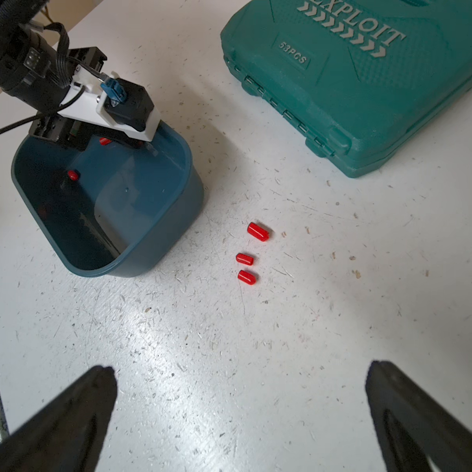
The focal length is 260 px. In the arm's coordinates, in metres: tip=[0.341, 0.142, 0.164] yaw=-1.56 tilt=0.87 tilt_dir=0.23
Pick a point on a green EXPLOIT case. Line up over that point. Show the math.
Green EXPLOIT case: pixel (359, 69)
Where the gripper would land: (278, 359)
Offset right in the image ≈ 0.093 m
Offset up in the image ≈ 0.238 m
Image right, in the arm's axes = (cos(yaw), sin(yaw)) = (cos(-1.56), sin(-1.56)) = (0.011, -1.000)
Image up, in the arm's axes = (-sin(yaw), cos(yaw)) = (1.000, 0.011)
Move = offset right × image right + offset up × image up = 0.093 × (0.011, -1.000) + 0.238 × (1.000, 0.011) = (0.239, -0.090) m
Target = tip + move = (0.341, 0.142) + (0.239, -0.090) = (0.580, 0.052) m
Length of the move = √(0.239² + (-0.090)²) = 0.255 m
Lined up to begin with (within 0.02 m)? 0.255 ≥ 0.02, so no
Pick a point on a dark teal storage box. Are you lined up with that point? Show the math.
Dark teal storage box: pixel (112, 220)
Where the gripper would land: (278, 359)
Offset right in the image ≈ -0.203 m
Offset up in the image ≈ 0.147 m
Image right, in the arm's axes = (cos(yaw), sin(yaw)) = (cos(-1.56), sin(-1.56)) = (0.011, -1.000)
Image up, in the arm's axes = (-sin(yaw), cos(yaw)) = (1.000, 0.011)
Move = offset right × image right + offset up × image up = -0.203 × (0.011, -1.000) + 0.147 × (1.000, 0.011) = (0.145, 0.205) m
Target = tip + move = (0.341, 0.142) + (0.145, 0.205) = (0.486, 0.347) m
Length of the move = √(0.145² + 0.205²) = 0.251 m
Lined up (within 0.02 m)? 0.251 ≥ 0.02, so no
